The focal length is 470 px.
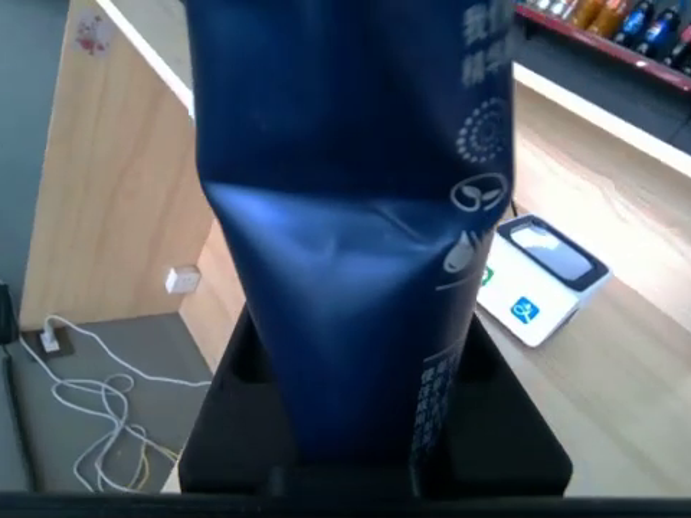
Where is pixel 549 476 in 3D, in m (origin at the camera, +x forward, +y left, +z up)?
(0.066, -0.027, -0.029)

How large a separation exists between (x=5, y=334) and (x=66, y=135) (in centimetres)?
62.5

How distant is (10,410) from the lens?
1113mm

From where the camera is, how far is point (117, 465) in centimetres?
111.9

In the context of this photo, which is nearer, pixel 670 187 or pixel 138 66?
pixel 670 187

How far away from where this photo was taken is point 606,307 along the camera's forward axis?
57.3 centimetres

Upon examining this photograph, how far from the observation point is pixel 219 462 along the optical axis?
0.065 m

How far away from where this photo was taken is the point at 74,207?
43.69 inches

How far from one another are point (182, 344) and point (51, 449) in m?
0.474

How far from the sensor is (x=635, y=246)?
66.3 cm

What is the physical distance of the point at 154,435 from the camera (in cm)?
121.4

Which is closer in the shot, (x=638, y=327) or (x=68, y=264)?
(x=638, y=327)

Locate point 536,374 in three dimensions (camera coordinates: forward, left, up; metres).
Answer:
(0.387, -0.151, -0.092)

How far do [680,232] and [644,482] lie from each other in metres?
0.412

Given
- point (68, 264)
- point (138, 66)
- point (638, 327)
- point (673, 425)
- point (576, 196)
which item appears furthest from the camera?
point (68, 264)

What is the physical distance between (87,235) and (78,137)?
0.930ft

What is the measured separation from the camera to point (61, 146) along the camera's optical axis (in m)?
0.995

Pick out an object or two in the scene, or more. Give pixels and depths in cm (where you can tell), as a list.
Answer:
- scanner [543, 274]: 34.5 cm
- dark blue pouch [344, 202]
